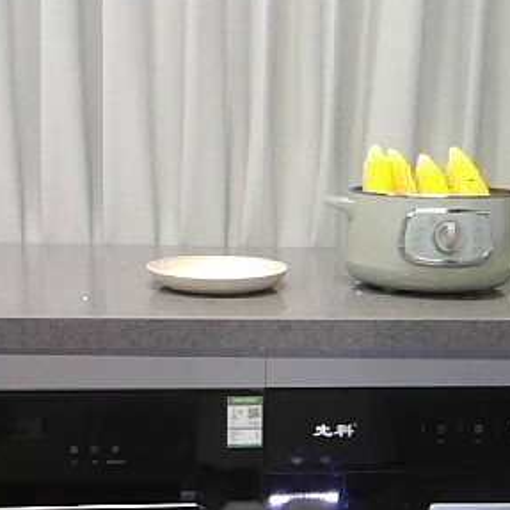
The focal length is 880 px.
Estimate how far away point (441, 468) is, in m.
1.094
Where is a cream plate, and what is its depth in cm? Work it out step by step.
Pixel: (223, 278)
Opposite edges: (153, 275), (281, 275)
Span in pixels = 281 - 153 = 128 px
Actual span: about 16.7 cm
Depth = focal length * actual span / span in pixels = 880 * 16.7 / 128 = 114.8 cm
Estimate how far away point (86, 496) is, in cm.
105.8
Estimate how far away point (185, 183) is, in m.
1.586
